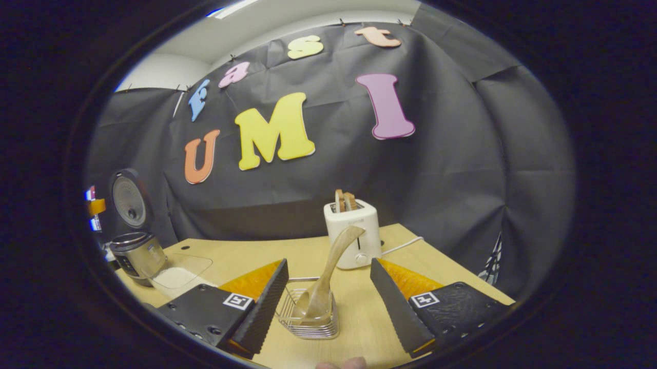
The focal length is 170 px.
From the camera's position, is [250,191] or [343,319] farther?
[250,191]

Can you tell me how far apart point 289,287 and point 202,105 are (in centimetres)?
123.3

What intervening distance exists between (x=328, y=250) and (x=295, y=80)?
31.65 inches

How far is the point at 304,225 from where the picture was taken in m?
0.657

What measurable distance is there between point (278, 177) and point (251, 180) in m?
0.134

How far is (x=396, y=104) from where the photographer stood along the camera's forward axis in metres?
0.481

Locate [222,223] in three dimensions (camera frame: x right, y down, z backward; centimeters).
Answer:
(-51.6, 13.3, -71.9)

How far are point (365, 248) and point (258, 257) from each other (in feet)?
1.230

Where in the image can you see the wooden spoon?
(323, 287)

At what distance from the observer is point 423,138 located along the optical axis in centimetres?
49.8

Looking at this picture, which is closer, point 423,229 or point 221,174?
point 423,229

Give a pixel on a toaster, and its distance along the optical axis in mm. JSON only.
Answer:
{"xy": [369, 220], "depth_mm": 381}

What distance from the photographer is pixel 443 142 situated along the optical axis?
1.561 ft

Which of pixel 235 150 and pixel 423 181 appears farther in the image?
pixel 235 150

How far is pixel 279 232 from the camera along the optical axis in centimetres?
68.2

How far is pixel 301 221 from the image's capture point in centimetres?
65.4

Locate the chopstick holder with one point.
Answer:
(315,333)

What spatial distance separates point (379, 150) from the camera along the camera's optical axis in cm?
53.8

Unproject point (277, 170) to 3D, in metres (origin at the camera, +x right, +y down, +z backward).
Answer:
(-0.184, -0.128, -0.623)

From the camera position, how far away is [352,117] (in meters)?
0.528
